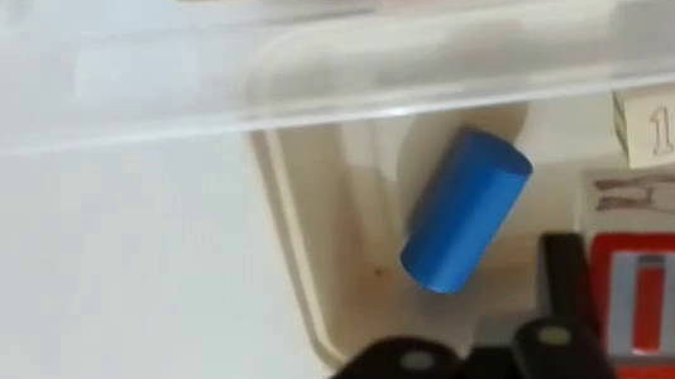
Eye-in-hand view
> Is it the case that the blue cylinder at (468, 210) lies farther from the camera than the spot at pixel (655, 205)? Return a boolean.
true
